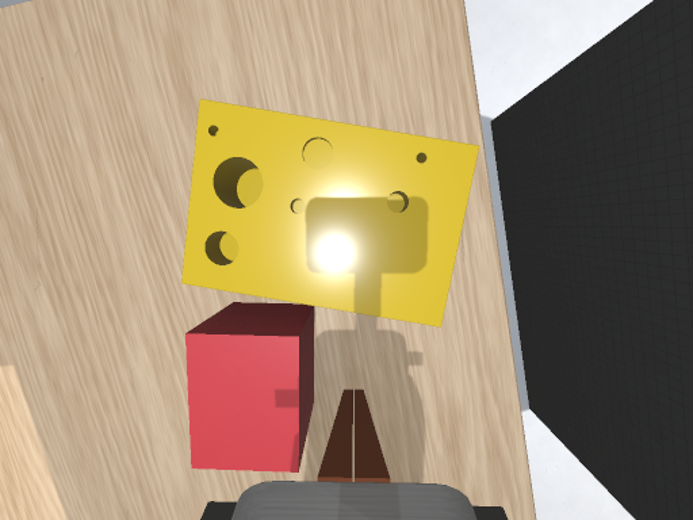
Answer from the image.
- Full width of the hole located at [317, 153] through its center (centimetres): 1.8 cm
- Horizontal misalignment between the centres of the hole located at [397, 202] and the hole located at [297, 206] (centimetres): 5.7 cm
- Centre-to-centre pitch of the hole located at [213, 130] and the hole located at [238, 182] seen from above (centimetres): 3.1 cm
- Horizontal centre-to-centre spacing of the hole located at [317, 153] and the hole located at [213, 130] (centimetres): 6.0 cm
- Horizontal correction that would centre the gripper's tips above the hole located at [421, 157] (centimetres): 11.9 cm
